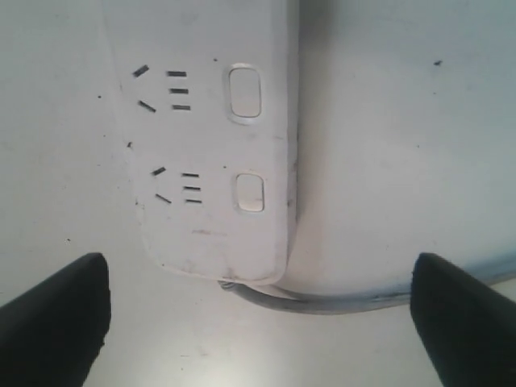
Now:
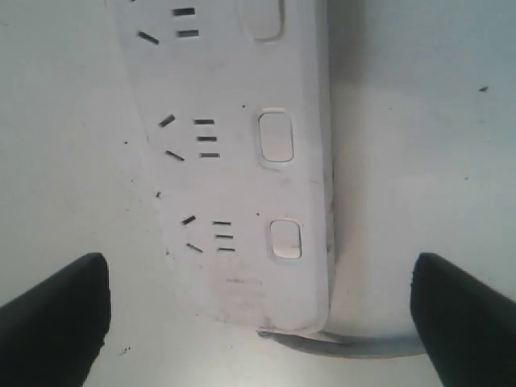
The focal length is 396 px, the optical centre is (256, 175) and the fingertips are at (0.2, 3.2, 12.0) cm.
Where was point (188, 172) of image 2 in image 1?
[159, 123]
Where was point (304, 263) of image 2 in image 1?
[266, 215]
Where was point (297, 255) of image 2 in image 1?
[260, 208]
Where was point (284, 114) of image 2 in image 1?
[253, 70]
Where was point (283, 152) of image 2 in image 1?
[251, 108]
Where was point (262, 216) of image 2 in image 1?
[229, 169]
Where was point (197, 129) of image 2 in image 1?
[169, 81]
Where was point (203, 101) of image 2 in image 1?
[176, 54]
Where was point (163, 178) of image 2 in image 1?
[135, 128]
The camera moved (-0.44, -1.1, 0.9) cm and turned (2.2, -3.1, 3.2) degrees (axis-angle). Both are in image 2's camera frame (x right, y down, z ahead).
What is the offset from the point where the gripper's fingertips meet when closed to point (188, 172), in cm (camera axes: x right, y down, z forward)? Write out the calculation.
Match in image 1: (159, 123)
Lens distortion: small
With the camera's turn undone = (159, 123) rotated by (-2.2, 3.1, -3.2) degrees = (179, 144)
Shift in y = 144 - 172 = -28 px
Pixels from centre = 144 - 175 = -31 px
Depth = (focal length * move down - pixels from centre * move ahead) / shift = (396 * (-1.1) - (-31) * 0.9) / (-28) = (-435.6 - (-27.9)) / (-28) = -407.7 / (-28) = 14.6 cm
Right of the camera = (x - centre x) * depth / focal length = (188 - 256) * 14.6 / 396 = -2.5 cm
Down from the camera = (y - centre y) * depth / focal length = (172 - 175) * 14.6 / 396 = -0.1 cm
From the fingertips = (right, down, depth) - fingertips = (-2.5, -0.1, 14.6) - (0.2, 3.2, 12.0) = (-2.7, -3.3, 2.6) cm
Would the fingertips close on that exact spot? no
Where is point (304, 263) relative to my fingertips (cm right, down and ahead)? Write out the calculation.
Match in image 1: (266, 215)
Lens distortion: small
With the camera's turn undone = (266, 215) rotated by (-2.2, 3.1, -3.2) degrees = (290, 229)
Shift in y = 229 - 263 = -34 px
Pixels from centre = 229 - 175 = 54 px
Depth = (focal length * move down - pixels from centre * move ahead) / shift = (396 * (-1.1) - 54 * 0.9) / (-34) = (-435.6 - 48.6) / (-34) = -484.2 / (-34) = 14.2 cm
Right of the camera = (x - centre x) * depth / focal length = (304 - 256) * 14.2 / 396 = 1.7 cm
Down from the camera = (y - centre y) * depth / focal length = (263 - 175) * 14.2 / 396 = 3.2 cm
From the fingertips = (right, down, depth) - fingertips = (1.7, 3.2, 14.2) - (0.2, 3.2, 12.0) = (1.5, 0.0, 2.2) cm
Would the fingertips close on that exact spot? no
